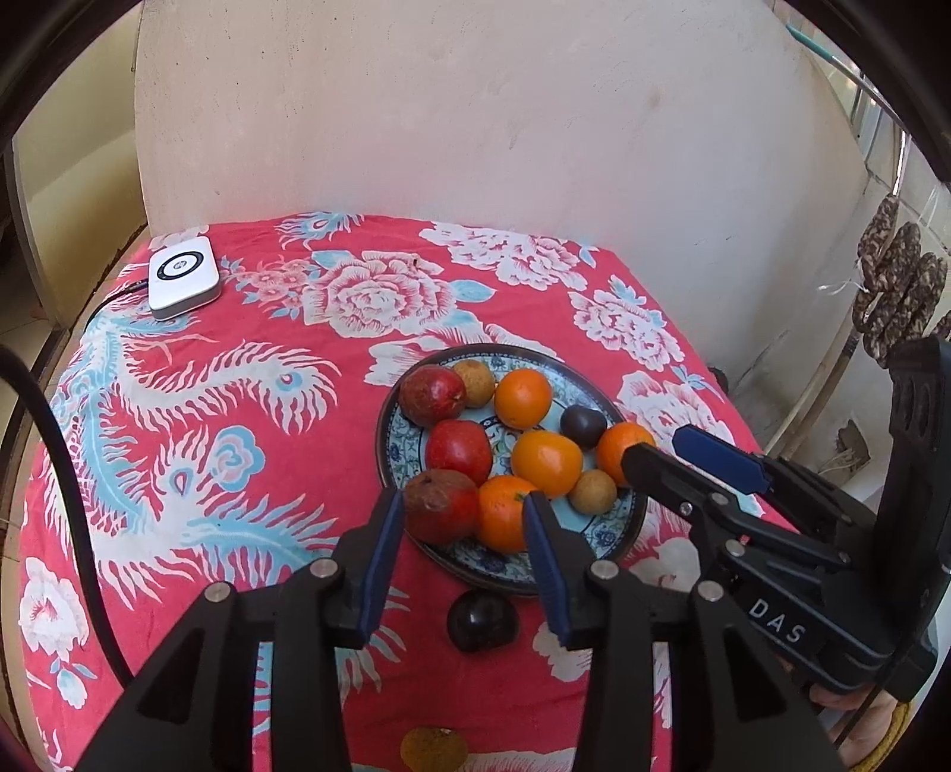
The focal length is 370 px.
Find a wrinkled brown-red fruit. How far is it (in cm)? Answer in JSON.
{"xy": [431, 398], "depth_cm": 16.5}
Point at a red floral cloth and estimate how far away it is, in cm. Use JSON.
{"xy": [219, 430], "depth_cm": 16.0}
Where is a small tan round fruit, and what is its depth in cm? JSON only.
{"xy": [592, 494], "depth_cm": 16.4}
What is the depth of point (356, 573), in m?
0.078
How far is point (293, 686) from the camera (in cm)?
4.3
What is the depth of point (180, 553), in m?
0.118
